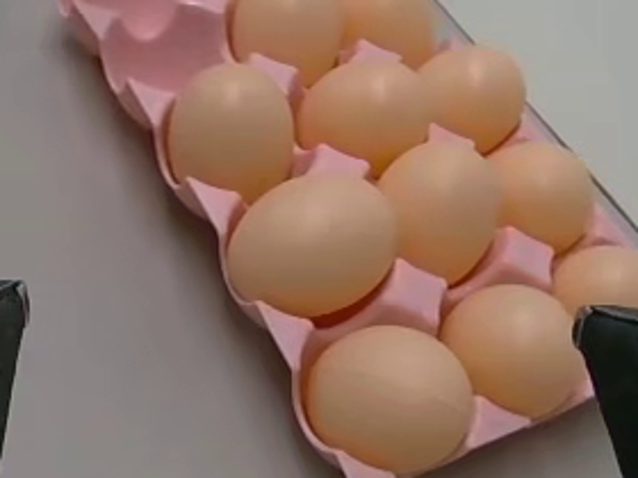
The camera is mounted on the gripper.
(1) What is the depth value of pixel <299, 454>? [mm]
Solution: 252mm.
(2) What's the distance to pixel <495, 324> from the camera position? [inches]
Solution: 10.0in.
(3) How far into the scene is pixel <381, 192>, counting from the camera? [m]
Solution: 0.281m.
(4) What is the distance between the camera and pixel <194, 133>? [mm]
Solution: 269mm.
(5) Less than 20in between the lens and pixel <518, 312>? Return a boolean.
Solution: True
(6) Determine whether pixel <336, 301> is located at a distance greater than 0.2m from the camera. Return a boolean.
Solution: True
